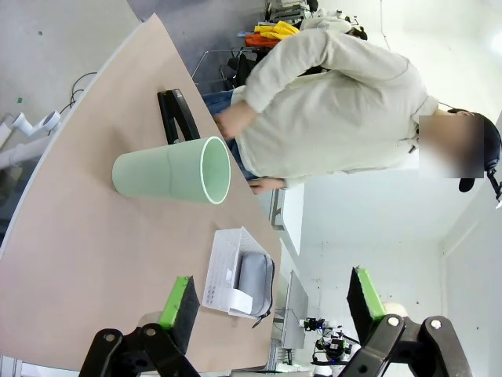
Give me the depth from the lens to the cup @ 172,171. 33.5 cm
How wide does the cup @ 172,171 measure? 7.2 cm
